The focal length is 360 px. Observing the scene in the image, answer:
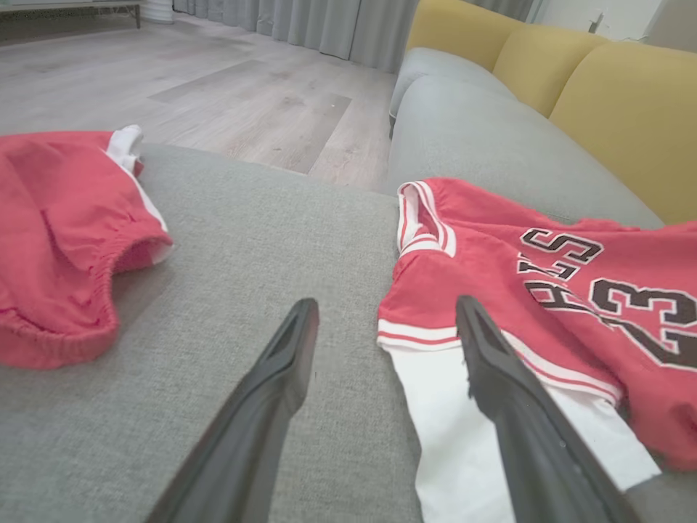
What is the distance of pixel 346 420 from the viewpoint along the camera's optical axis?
0.577ft

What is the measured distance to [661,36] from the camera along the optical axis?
1317 mm

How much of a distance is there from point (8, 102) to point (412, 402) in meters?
1.681

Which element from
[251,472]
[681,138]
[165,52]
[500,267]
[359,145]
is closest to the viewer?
[251,472]

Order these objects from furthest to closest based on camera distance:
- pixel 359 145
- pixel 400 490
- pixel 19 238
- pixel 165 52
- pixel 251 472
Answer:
pixel 165 52, pixel 359 145, pixel 19 238, pixel 400 490, pixel 251 472

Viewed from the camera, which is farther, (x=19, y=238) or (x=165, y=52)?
(x=165, y=52)

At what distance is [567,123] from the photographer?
1.280 meters

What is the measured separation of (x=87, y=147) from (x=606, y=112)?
1.343m

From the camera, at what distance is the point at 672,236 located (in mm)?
268

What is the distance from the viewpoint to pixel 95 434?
15.6 centimetres

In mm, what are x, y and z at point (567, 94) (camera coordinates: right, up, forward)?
(876, 675, 1350)

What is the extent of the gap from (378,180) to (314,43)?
2.687 metres

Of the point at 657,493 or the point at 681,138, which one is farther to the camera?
the point at 681,138

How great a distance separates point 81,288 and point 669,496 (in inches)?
13.29

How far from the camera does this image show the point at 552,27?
1770mm

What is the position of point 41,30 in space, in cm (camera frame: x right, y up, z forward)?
(-162.5, 122.5, 197.6)

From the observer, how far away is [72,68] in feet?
5.276

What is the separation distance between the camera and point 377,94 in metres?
2.576

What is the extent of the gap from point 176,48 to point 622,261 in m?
2.711

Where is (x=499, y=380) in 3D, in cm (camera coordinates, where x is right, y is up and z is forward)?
(3.2, -2.5, 7.1)

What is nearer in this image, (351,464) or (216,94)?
(351,464)

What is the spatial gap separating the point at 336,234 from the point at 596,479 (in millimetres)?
270

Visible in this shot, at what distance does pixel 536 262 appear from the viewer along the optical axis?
318mm
